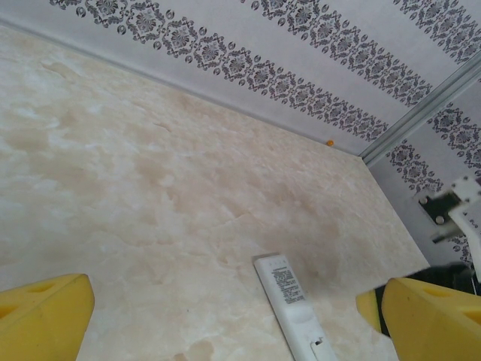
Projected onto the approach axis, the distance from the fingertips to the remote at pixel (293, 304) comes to 17.3 cm.
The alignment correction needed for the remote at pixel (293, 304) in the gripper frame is 6.4 cm right and 20.1 cm down.
